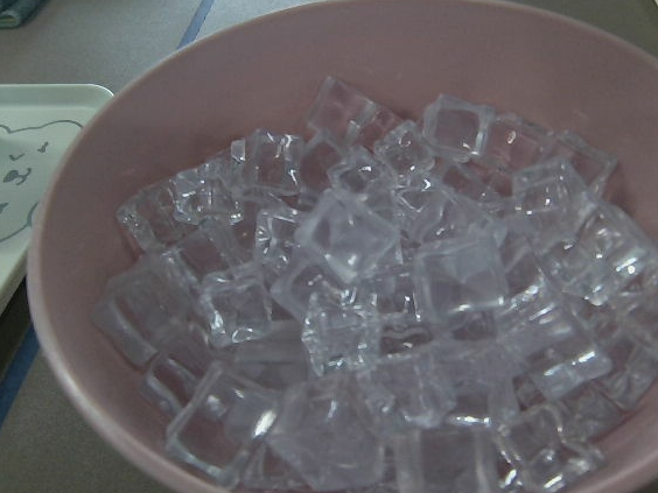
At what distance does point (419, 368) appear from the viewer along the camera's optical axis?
147mm

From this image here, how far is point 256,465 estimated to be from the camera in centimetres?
14.1

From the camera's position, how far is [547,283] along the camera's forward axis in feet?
0.518

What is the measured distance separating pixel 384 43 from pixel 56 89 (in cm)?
24.9

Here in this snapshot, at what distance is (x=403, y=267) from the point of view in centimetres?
17.6

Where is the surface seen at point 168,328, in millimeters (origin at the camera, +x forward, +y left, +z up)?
(169, 50, -25)

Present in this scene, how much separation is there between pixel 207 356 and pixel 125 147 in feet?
0.276

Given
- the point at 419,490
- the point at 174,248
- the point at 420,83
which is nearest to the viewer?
the point at 419,490

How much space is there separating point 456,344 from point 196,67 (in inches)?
5.63

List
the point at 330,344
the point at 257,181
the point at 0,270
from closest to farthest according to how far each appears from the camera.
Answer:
the point at 330,344 < the point at 257,181 < the point at 0,270

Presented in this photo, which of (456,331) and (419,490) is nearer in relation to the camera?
(419,490)

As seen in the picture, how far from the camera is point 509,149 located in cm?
21.1

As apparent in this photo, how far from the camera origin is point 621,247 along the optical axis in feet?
0.523

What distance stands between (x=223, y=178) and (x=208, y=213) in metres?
0.016

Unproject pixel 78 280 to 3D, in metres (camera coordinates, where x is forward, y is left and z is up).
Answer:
(0.165, 0.075, -0.010)

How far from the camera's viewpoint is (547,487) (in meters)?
0.131

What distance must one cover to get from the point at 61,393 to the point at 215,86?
14.0cm

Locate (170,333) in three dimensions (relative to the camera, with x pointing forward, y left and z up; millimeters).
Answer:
(169, 49, -27)

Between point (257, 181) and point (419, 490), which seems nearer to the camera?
point (419, 490)

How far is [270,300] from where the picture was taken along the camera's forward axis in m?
0.176

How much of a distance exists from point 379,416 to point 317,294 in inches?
1.79

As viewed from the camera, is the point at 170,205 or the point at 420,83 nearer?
the point at 170,205

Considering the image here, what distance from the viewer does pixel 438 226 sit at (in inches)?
7.42
